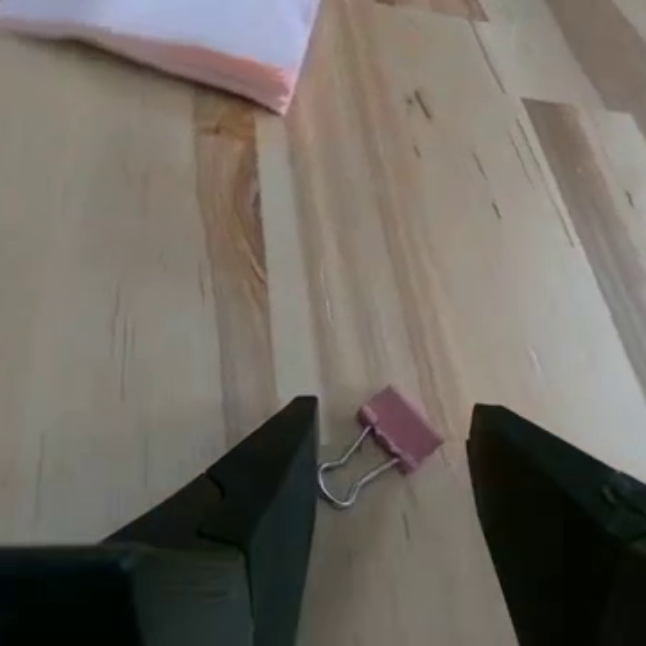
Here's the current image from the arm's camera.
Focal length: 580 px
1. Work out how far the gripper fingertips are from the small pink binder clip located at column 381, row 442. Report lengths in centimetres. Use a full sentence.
Distance from the claw tips to the small pink binder clip located at column 381, row 442 is estimated at 1.9 centimetres.
